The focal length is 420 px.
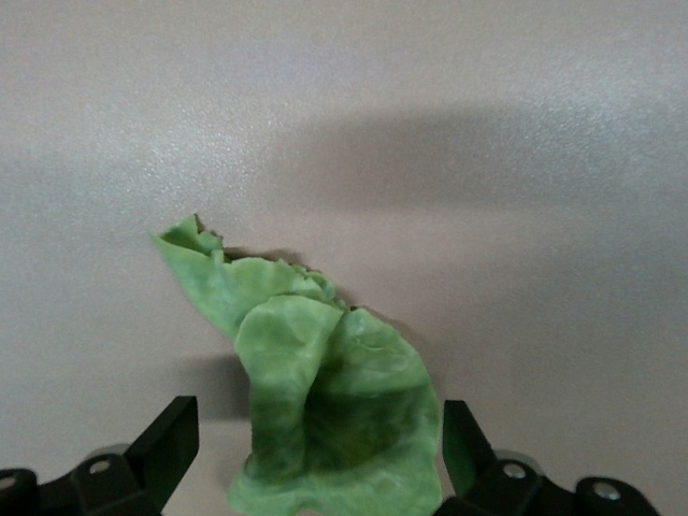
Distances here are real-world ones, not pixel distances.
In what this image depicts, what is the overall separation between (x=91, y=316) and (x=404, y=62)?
14.7 centimetres

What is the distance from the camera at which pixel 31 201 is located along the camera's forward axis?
0.149 m

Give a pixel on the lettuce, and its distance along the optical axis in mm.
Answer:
(323, 409), 152 mm

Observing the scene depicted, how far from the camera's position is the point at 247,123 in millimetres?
141

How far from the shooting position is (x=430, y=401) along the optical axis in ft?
0.511

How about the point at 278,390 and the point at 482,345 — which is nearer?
the point at 278,390

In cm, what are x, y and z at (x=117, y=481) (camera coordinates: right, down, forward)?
(-5.7, 5.4, 10.2)

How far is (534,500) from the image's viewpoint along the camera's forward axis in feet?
0.318

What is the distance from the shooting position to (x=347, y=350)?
0.151 metres

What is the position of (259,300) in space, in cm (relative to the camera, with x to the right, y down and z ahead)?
(-3.0, 1.3, 14.4)

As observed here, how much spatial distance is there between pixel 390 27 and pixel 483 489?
136 millimetres

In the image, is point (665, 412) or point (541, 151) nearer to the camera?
point (541, 151)

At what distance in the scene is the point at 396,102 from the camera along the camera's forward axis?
0.139 metres

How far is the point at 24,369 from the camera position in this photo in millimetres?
165

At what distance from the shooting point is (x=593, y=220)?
146 mm

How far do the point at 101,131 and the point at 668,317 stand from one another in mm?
215

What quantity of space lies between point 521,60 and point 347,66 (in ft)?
0.186

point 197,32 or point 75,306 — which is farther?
point 75,306
